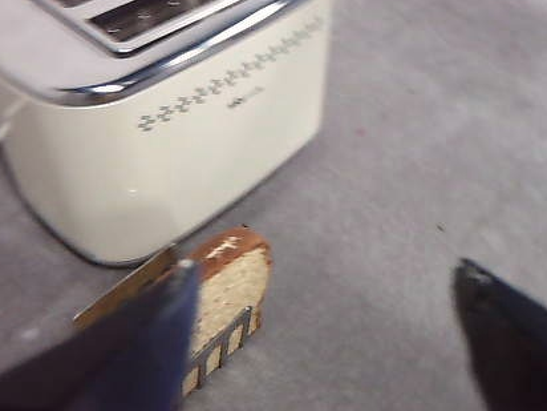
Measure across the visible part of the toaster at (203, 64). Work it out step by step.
Real size ≈ 25.2 cm
Endpoints: (1, 147), (330, 13)
Size in pixels = sqrt((330 - 1)^2 + (147 - 13)^2) = 355 px
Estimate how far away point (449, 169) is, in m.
0.56
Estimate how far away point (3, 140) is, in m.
0.42
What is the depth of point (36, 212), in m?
0.47
